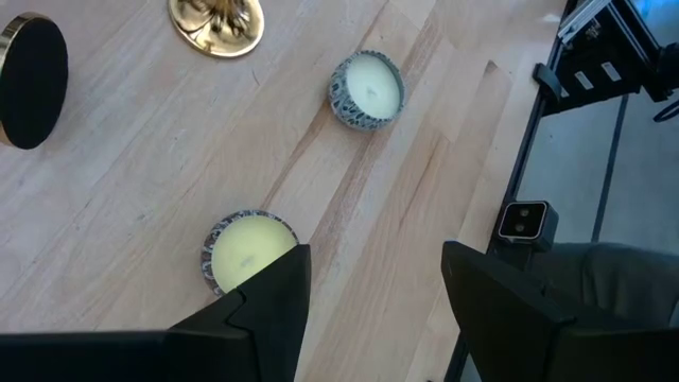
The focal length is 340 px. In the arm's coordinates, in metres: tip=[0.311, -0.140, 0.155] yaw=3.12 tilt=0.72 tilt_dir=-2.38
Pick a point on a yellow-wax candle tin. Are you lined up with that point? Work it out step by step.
Yellow-wax candle tin: pixel (247, 252)
Going straight down, the gripper lands at: (250, 248)
Offset right in the image ≈ -0.002 m
Offset up in the image ≈ -0.002 m
Image right, in the arm's axes = (cos(yaw), sin(yaw)) = (cos(3.12), sin(3.12)) = (-1.000, 0.022)
Image up, in the arm's axes = (-sin(yaw), cos(yaw)) = (-0.022, -1.000)
Move = offset right × image right + offset up × image up = -0.002 × (-1.000, 0.022) + (-0.002) × (-0.022, -1.000) = (0.002, 0.002) m
Goal = tip + move = (0.311, -0.140) + (0.002, 0.002) = (0.313, -0.138) m
Length of the move = √(0.002² + 0.002²) = 0.003 m
Lined up (within 0.02 m)? 0.003 < 0.02, so yes
